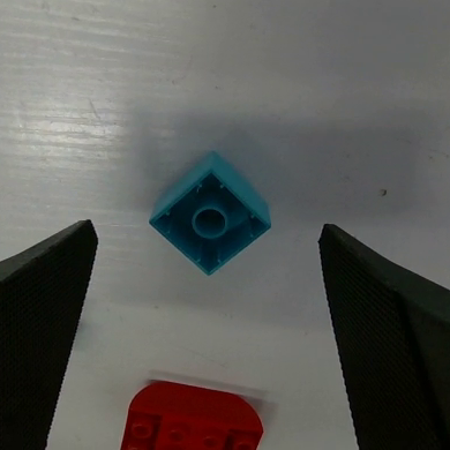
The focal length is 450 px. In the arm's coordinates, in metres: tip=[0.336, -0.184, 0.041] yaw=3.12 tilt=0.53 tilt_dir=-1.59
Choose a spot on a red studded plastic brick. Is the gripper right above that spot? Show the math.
Red studded plastic brick: pixel (193, 427)
Spot straight below the gripper: (207, 213)
Error right in the picture: about -0.008 m
Error up in the picture: about -0.110 m
Picture right, in the arm's axes = (cos(yaw), sin(yaw)) = (cos(3.12), sin(3.12)) = (-1.000, 0.022)
Picture up, in the arm's axes = (-sin(yaw), cos(yaw)) = (-0.022, -1.000)
Move = error right * picture right + error up * picture up = -0.008 * (-1.000, 0.022) + (-0.110) * (-0.022, -1.000) = (0.010, 0.110) m
Goal = tip + move = (0.336, -0.184) + (0.010, 0.110) = (0.346, -0.074) m
Distance to move = sqrt(0.010^2 + 0.110^2) = 0.110 m
Lined up (within 0.02 m)? 0.110 >= 0.02, so no
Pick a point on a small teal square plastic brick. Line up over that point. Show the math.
Small teal square plastic brick: pixel (210, 214)
Spot straight below the gripper: (207, 213)
Error right in the picture: about 0.001 m
Error up in the picture: about -0.004 m
Picture right, in the arm's axes = (cos(yaw), sin(yaw)) = (cos(3.12), sin(3.12)) = (-1.000, 0.022)
Picture up, in the arm's axes = (-sin(yaw), cos(yaw)) = (-0.022, -1.000)
Move = error right * picture right + error up * picture up = 0.001 * (-1.000, 0.022) + (-0.004) * (-0.022, -1.000) = (-0.001, 0.004) m
Goal = tip + move = (0.336, -0.184) + (-0.001, 0.004) = (0.335, -0.180) m
Distance to move = sqrt((-0.001)^2 + 0.004^2) = 0.004 m
Lined up already (within 0.02 m)? 0.004 < 0.02, so yes
